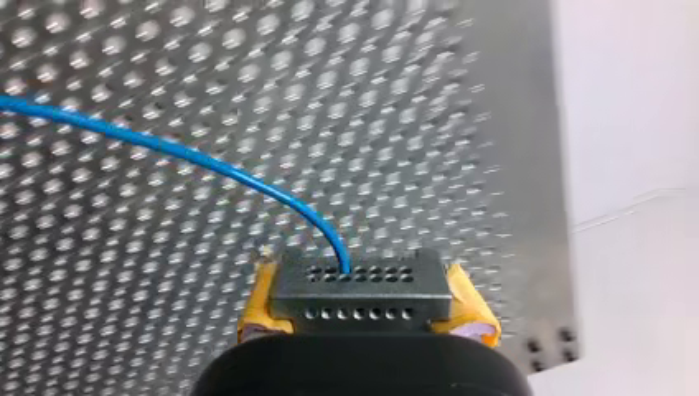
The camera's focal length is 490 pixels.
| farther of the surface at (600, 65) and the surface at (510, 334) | The surface at (510, 334). |
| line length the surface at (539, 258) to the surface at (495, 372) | 33 cm. |
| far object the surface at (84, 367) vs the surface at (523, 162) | The surface at (84, 367). |
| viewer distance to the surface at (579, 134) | 34 cm. |
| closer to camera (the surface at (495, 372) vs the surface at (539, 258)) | The surface at (495, 372). |
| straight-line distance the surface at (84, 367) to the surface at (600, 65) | 44 cm. |
